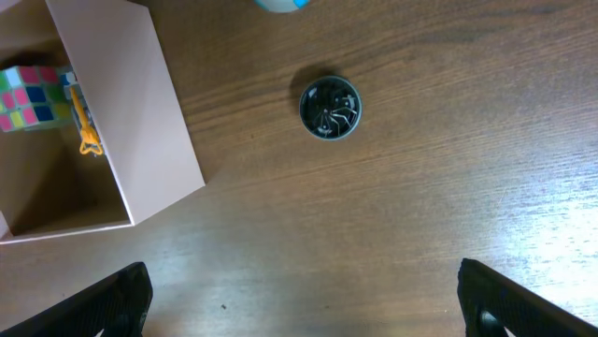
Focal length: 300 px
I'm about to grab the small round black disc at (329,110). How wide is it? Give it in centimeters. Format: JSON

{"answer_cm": 5.2}

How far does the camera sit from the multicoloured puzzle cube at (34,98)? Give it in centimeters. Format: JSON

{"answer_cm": 30.8}

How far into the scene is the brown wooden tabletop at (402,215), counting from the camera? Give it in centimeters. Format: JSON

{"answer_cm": 28.6}

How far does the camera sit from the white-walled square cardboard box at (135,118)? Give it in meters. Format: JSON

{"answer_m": 0.272}

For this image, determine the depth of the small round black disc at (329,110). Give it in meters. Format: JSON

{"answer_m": 0.254}

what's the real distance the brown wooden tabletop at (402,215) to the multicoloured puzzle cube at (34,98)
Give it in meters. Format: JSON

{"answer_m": 0.387}

